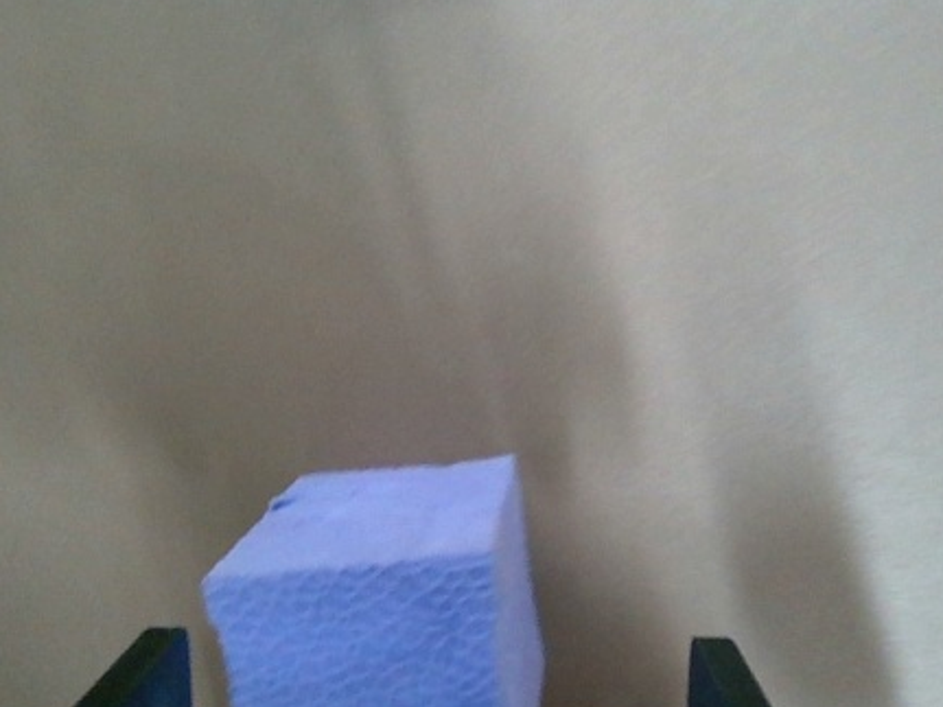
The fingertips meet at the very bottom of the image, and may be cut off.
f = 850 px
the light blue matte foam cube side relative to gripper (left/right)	Left.
